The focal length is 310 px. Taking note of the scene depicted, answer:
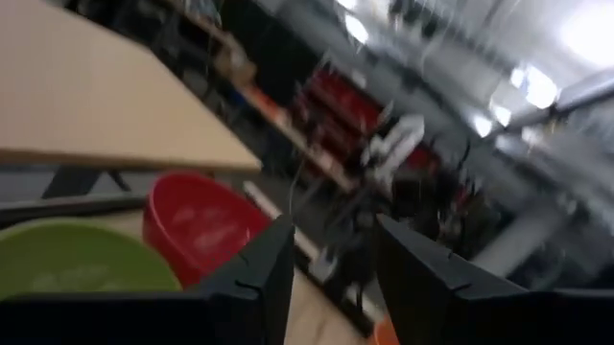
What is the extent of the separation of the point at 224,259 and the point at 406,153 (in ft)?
7.45

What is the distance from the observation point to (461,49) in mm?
3901

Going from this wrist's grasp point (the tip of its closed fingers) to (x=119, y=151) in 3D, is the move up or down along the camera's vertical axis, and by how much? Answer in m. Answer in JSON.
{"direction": "up", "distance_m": 0.064}

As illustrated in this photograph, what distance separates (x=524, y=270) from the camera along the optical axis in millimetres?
4351

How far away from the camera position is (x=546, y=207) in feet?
13.78

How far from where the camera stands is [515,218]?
4296 mm

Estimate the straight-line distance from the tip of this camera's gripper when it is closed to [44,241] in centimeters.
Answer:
35.1

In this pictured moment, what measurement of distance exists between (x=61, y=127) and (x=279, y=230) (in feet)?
2.00

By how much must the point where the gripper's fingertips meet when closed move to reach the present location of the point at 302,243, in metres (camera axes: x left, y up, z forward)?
(0.029, -0.177, 0.783)

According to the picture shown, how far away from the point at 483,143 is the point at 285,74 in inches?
111.84

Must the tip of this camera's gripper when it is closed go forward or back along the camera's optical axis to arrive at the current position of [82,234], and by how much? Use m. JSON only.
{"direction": "forward", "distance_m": 0.234}

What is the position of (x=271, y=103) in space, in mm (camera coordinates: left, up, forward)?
(397, 743, 3219)

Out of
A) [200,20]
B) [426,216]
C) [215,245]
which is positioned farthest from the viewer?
[200,20]

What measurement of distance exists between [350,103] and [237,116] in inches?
58.32

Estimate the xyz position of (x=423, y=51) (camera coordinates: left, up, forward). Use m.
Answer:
(-1.484, 1.619, 4.016)

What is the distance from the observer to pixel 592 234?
4.12 metres

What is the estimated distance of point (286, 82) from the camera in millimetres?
4182

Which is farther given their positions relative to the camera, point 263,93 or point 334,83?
point 334,83

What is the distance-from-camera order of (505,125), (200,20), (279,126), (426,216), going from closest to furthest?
(426,216), (279,126), (200,20), (505,125)

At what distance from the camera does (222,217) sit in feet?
1.92

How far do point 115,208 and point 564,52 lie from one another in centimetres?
395.6

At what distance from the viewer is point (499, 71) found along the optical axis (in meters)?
3.57

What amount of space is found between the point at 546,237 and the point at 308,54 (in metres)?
4.11

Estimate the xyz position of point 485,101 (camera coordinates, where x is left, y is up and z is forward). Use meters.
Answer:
(-2.265, 0.957, 3.955)

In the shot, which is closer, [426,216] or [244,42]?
[426,216]

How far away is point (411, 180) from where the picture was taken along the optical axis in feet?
1.72
